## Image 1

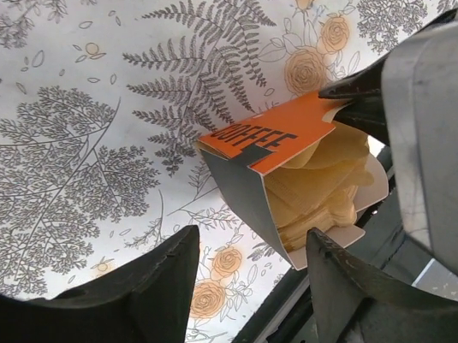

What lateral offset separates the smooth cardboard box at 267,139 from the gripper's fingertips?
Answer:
8 mm to the right
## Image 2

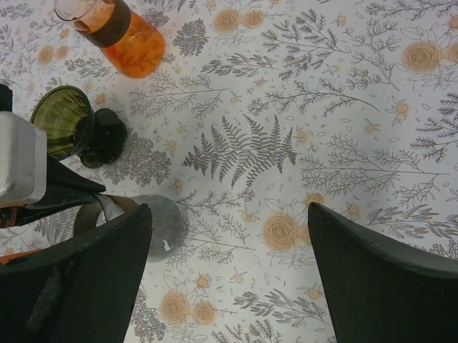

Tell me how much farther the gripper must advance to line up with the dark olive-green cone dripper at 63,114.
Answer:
Around 250 mm
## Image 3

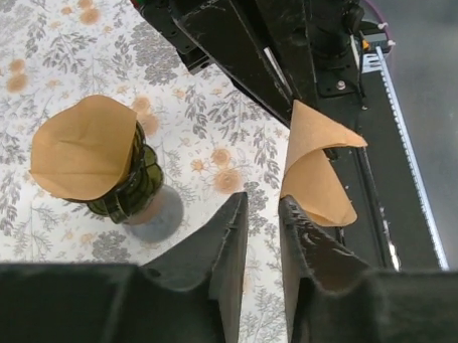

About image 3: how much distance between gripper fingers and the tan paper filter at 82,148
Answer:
Around 332 mm
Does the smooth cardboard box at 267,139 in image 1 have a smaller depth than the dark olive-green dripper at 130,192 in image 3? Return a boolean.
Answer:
True
